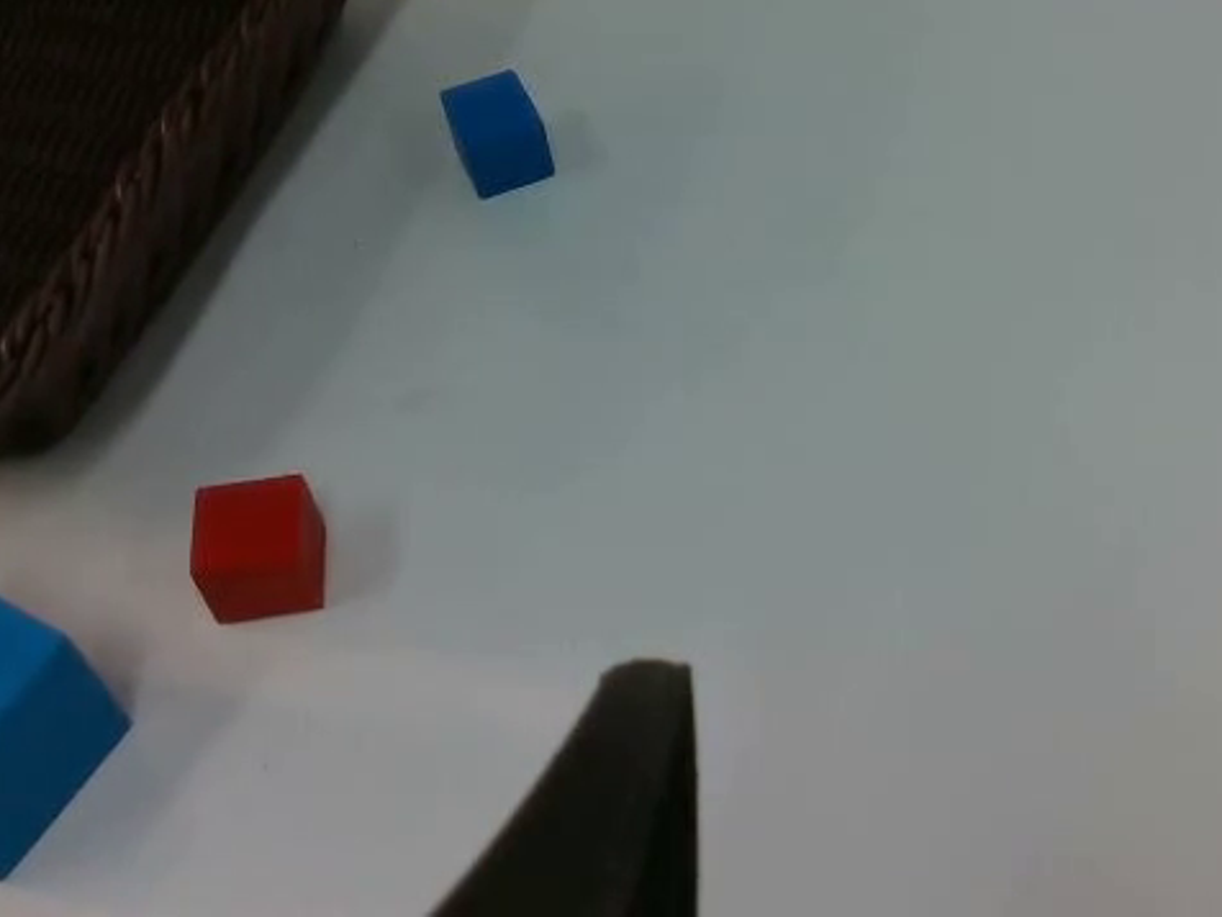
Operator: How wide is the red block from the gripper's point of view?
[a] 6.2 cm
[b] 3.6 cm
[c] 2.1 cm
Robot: b
